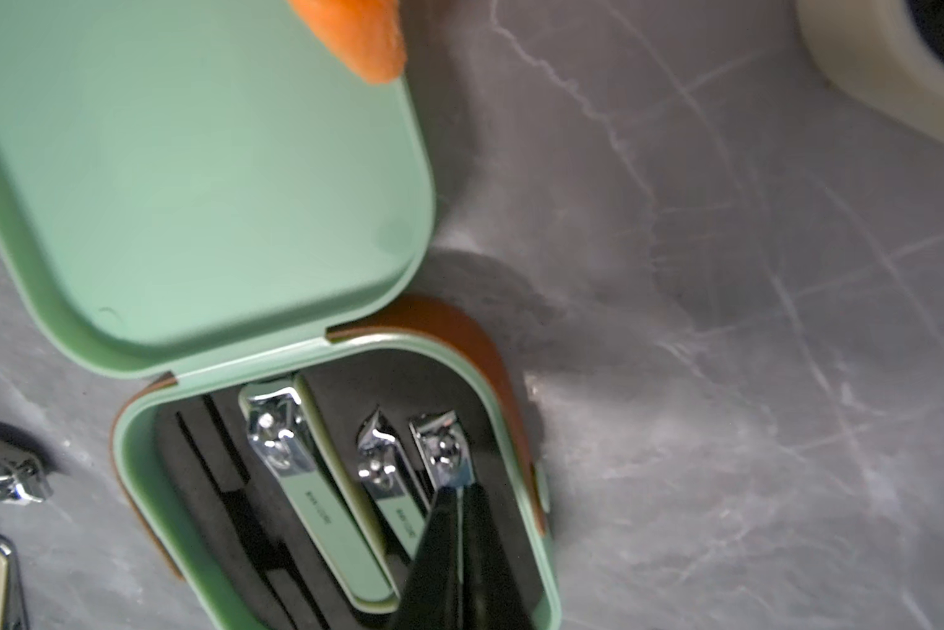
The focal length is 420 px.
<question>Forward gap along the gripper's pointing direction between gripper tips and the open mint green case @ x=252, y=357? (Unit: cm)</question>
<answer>1.8</answer>
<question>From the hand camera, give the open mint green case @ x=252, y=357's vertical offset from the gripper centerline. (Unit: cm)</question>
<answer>up by 2.7</answer>
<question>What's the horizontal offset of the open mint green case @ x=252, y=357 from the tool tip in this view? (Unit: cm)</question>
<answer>left by 4.5</answer>
